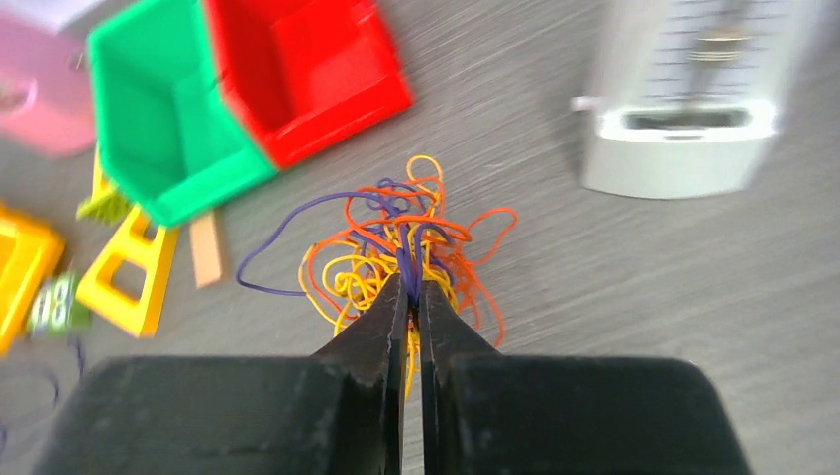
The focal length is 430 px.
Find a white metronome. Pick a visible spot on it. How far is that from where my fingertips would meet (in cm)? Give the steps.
Where the fingertips would meet: at (413, 287), depth ≈ 14.9 cm
White metronome: at (683, 139), depth ≈ 21.4 cm
Forward = object depth - fingertip depth = 21.4 - 14.9 = 6.5 cm
Right of the fingertips ≈ 13.5 cm
Down from the fingertips ≈ -6.7 cm
Total distance = sqrt(forward^2 + right^2 + down^2) = sqrt(6.5^2 + 13.5^2 + (-6.7)^2) = 16.4 cm
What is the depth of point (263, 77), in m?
0.36
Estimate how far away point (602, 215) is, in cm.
28.1
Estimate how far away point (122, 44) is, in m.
0.37
